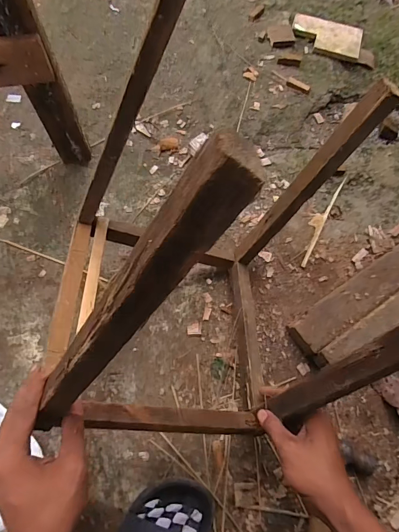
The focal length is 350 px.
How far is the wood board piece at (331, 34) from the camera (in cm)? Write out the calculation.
Edges: (292, 28), (361, 45)
Physical span ~ 17.6 cm
Span in pixels = sqrt((361 - 292)**2 + (45 - 28)**2) = 71 px
Depth = focal length * physical span / span in pixels = 350 * 17.6 / 71 = 86.8 cm
